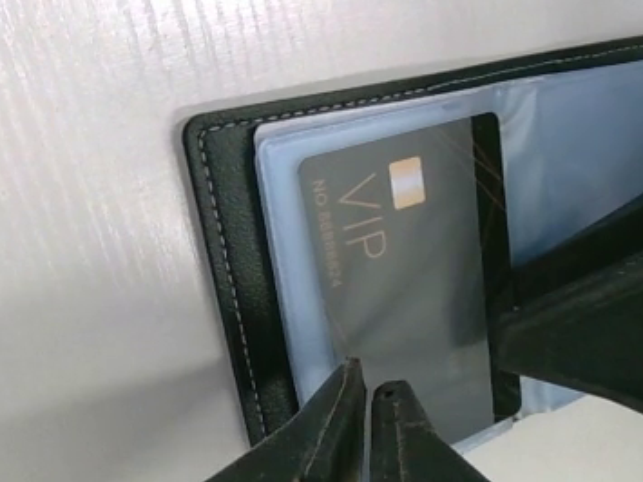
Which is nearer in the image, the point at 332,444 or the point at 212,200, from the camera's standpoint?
the point at 332,444

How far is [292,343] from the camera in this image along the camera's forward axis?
16.2cm

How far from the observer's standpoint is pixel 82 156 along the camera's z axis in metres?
0.143

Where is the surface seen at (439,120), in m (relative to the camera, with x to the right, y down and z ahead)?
(0.028, -0.028, 0.170)

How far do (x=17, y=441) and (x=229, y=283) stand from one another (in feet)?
0.174

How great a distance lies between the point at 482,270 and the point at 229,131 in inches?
2.87

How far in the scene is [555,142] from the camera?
183 millimetres

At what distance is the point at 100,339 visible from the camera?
0.151 meters

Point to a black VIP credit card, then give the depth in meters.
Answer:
(401, 272), 0.169 meters

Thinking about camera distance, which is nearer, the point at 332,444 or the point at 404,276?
the point at 332,444

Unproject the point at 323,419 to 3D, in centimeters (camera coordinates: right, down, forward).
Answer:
(0.0, 2.9, 11.3)

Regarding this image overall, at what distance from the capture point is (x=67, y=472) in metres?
0.153

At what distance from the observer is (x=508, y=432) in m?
0.208

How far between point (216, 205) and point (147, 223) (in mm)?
14

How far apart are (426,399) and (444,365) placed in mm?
10

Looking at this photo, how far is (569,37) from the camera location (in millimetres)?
189

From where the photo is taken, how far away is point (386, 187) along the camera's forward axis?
0.164m
